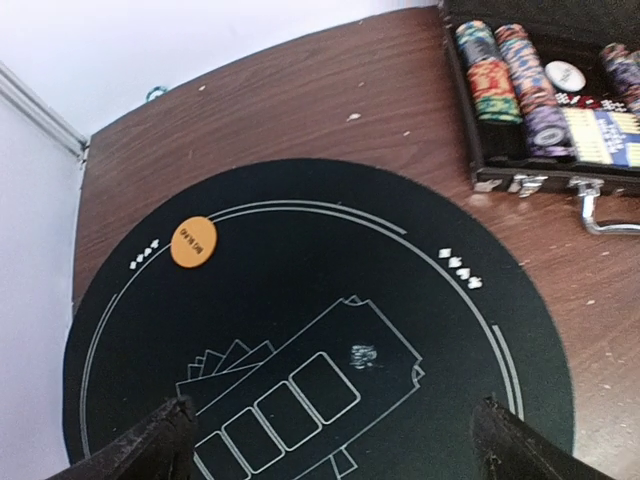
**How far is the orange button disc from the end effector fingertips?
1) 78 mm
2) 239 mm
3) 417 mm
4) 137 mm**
2

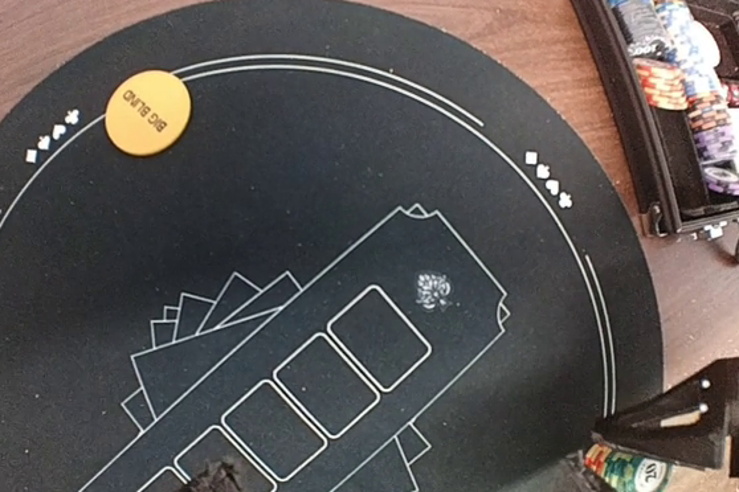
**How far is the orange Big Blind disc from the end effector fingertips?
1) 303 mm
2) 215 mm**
2

